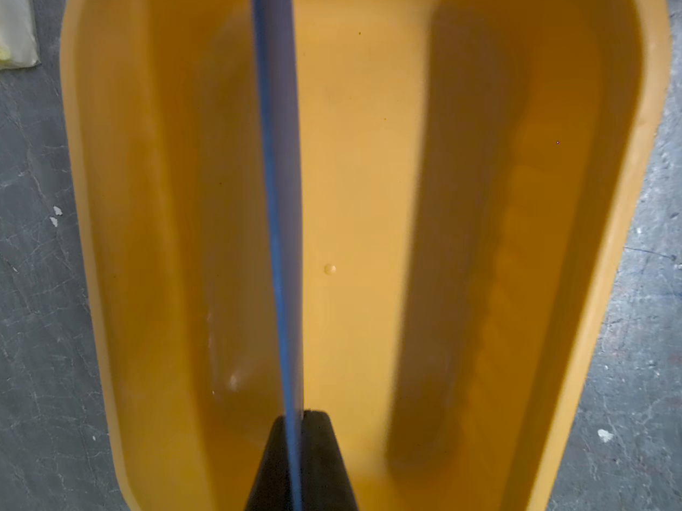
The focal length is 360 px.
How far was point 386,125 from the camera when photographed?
0.147 meters

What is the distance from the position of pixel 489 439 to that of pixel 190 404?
13.7 cm

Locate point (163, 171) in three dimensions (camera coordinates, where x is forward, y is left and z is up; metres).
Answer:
(0.146, 0.076, 0.034)

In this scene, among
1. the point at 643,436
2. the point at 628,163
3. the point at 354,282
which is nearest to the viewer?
the point at 628,163

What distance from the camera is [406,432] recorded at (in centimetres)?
19.4

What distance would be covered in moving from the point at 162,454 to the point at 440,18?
8.13 inches

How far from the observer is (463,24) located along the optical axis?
0.131 metres

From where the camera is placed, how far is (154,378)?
159 millimetres

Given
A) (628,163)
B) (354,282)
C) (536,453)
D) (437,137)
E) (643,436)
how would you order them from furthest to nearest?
(643,436)
(354,282)
(437,137)
(536,453)
(628,163)

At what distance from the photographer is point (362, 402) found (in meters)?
0.189

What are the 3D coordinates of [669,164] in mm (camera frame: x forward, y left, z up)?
(156, -126, 34)

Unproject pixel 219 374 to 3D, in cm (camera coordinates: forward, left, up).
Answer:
(19.5, 6.7, -6.0)

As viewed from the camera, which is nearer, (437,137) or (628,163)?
(628,163)

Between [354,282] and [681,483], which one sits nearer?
[354,282]

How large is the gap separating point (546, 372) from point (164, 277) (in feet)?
0.482

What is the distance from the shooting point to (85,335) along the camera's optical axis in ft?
0.709

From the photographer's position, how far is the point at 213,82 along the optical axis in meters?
0.148

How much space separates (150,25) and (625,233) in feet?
0.495

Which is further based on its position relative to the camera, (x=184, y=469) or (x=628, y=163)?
(x=184, y=469)

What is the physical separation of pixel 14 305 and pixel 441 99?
10.87 inches

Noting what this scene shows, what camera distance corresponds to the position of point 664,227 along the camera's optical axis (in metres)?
0.163

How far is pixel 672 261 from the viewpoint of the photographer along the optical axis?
16.7cm

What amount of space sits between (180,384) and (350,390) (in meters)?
0.085
